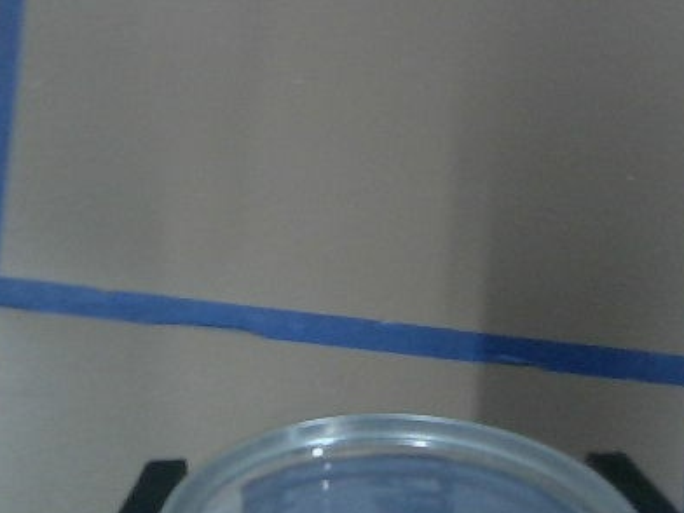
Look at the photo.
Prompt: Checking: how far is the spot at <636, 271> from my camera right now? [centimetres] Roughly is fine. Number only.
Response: 27

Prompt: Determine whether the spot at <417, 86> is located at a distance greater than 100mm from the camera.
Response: Yes.

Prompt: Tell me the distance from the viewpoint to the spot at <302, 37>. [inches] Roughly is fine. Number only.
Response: 10

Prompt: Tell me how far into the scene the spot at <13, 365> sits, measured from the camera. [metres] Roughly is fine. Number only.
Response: 0.26

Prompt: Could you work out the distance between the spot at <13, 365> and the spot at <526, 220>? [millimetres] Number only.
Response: 171

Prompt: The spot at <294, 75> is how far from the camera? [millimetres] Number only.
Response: 260

